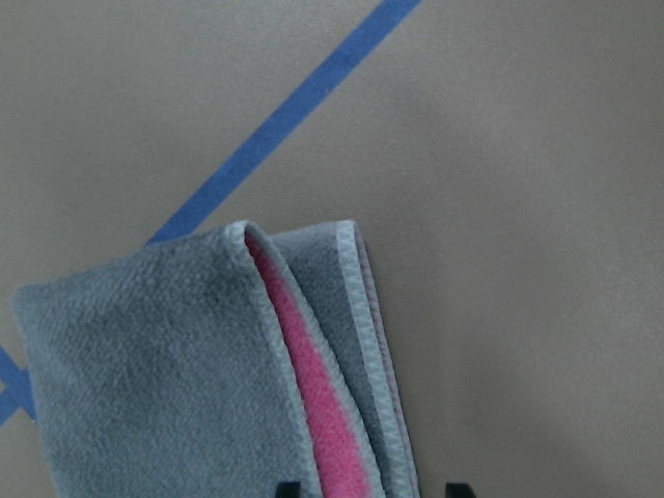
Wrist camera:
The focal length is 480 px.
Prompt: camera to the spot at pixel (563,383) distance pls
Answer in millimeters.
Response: ~163 millimeters.

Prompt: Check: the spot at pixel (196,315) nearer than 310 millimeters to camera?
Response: Yes.

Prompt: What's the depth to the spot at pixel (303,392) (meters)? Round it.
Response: ~0.16 meters.

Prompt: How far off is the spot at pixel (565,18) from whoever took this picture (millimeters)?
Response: ~161 millimeters.

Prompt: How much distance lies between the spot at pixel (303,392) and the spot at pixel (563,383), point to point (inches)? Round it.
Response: ~3 inches.

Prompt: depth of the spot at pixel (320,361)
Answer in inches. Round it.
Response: ~6 inches.

